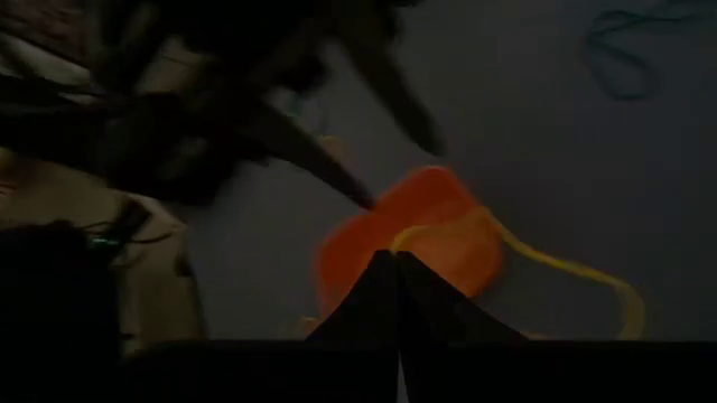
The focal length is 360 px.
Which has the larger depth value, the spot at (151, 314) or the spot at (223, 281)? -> In terms of distance to the camera, between the spot at (151, 314) and the spot at (223, 281) the larger belongs to the spot at (151, 314).
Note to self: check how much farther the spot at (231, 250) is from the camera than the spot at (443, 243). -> The front-to-back separation from the spot at (443, 243) back to the spot at (231, 250) is 7 in.
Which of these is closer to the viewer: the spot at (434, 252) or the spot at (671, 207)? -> For the spot at (434, 252) versus the spot at (671, 207), closer to the camera is the spot at (671, 207).
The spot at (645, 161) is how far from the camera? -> The distance from the camera to the spot at (645, 161) comes out to 10 in.
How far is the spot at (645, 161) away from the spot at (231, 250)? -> The vector from the spot at (645, 161) to the spot at (231, 250) has a length of 19 in.
